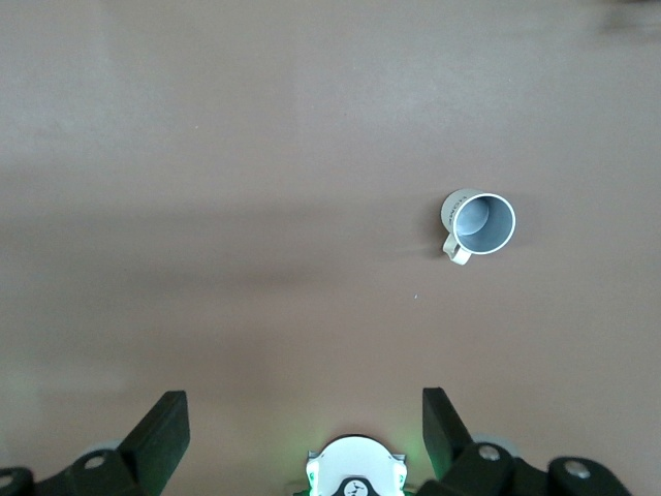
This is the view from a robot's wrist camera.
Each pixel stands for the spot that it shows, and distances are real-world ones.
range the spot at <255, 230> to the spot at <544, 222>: 45.8 cm.
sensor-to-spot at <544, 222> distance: 62.1 cm.
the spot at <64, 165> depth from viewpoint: 64.0 cm.
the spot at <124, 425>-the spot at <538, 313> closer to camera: The spot at <538, 313>.
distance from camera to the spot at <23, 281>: 70.2 cm.
